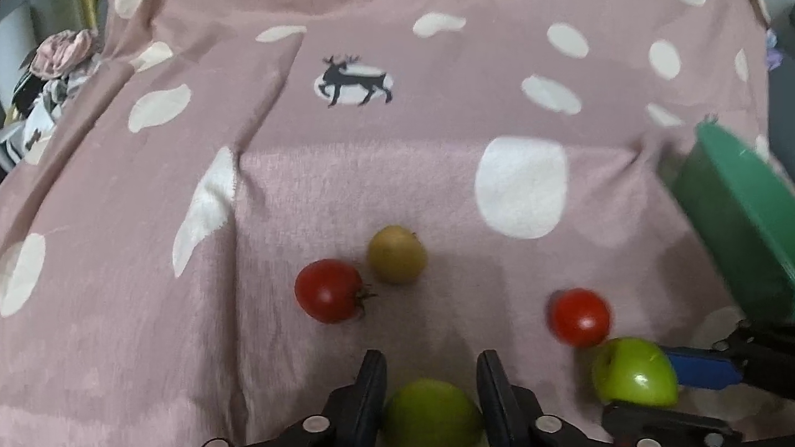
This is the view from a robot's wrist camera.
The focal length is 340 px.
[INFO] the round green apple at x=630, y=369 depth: 116 millimeters.
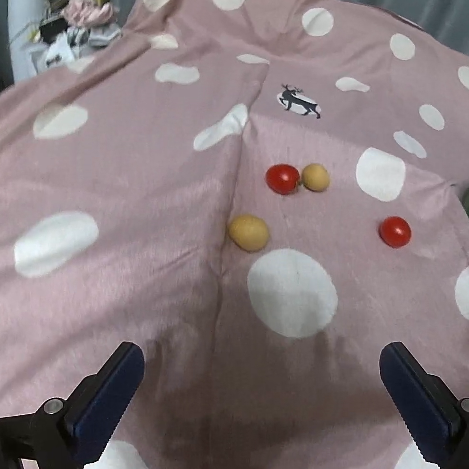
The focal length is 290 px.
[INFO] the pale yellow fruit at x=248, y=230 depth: 199 millimeters.
